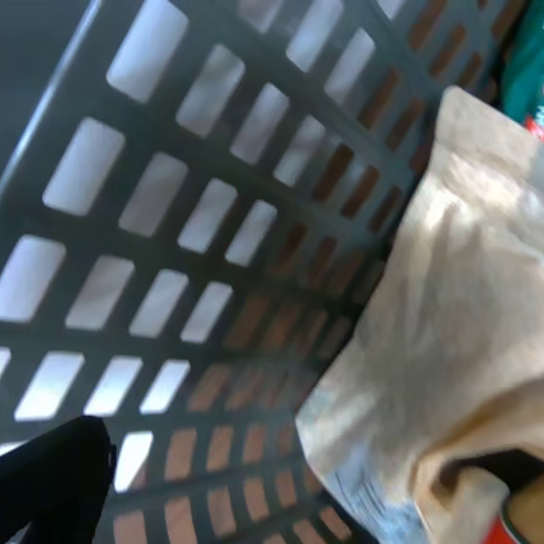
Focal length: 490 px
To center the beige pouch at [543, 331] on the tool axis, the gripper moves 3.0 inches right and 1.2 inches down.
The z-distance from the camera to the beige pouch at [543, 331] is 7.3 inches.
